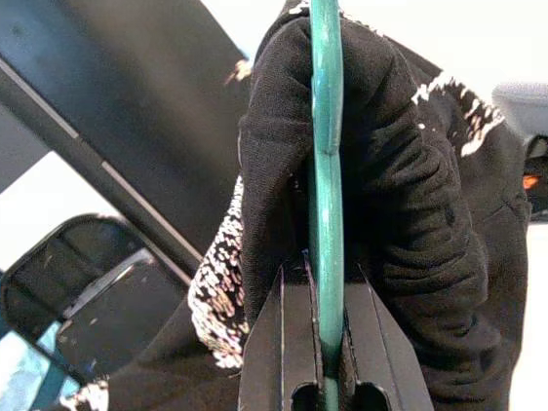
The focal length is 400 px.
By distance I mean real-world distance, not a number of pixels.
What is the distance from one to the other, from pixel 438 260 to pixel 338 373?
1.93 inches

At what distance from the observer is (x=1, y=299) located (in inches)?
38.29

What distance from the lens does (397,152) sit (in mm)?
102

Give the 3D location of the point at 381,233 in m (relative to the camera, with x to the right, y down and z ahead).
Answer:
(0.031, 0.008, 0.113)

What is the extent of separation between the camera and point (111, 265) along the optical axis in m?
1.060

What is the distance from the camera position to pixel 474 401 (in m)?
0.112

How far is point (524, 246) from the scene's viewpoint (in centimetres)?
15.6

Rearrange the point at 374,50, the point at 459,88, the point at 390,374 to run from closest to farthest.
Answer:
the point at 390,374 → the point at 374,50 → the point at 459,88

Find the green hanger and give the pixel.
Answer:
(327, 120)

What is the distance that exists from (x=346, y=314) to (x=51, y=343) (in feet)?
3.841

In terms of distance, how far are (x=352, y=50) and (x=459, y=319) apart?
78 millimetres

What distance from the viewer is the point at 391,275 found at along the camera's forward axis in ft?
0.369

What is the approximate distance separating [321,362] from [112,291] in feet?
3.452

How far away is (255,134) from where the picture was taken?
9.5cm

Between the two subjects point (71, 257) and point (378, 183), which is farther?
point (71, 257)

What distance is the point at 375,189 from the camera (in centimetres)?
10.6

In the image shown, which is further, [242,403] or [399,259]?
[399,259]

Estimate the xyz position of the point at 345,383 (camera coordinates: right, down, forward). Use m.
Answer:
(0.013, 0.032, 0.070)
